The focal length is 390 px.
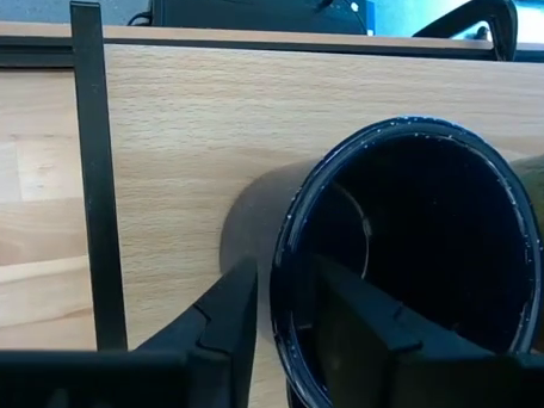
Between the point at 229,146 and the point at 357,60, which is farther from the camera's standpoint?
the point at 357,60

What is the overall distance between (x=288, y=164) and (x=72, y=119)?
192mm

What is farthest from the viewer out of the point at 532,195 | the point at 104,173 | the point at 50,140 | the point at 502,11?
the point at 502,11

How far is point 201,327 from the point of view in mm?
63

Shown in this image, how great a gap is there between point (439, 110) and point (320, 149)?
8.6 centimetres

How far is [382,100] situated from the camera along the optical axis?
0.740 feet

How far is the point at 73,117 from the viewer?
0.951 ft

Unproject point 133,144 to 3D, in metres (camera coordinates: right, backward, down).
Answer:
(-0.064, -0.172, -0.027)

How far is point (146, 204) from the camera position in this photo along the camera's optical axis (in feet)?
0.570

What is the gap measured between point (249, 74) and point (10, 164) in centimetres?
20.5

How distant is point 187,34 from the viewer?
32.4 cm

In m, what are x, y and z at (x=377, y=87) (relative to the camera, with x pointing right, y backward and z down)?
(0.059, -0.224, -0.066)

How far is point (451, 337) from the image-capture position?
0.211ft

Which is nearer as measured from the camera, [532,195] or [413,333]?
[413,333]

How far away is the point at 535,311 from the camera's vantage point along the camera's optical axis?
130 millimetres

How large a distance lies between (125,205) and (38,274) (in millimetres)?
169

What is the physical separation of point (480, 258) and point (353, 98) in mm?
110

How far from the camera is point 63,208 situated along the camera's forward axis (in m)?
0.288

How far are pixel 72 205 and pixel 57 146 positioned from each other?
4.8 centimetres

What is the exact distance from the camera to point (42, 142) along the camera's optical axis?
0.282 m

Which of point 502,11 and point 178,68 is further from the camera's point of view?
point 502,11

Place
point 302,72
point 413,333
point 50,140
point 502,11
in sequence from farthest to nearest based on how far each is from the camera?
point 502,11 > point 50,140 > point 302,72 > point 413,333

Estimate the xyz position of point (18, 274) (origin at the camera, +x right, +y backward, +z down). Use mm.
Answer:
(-193, -276, 54)
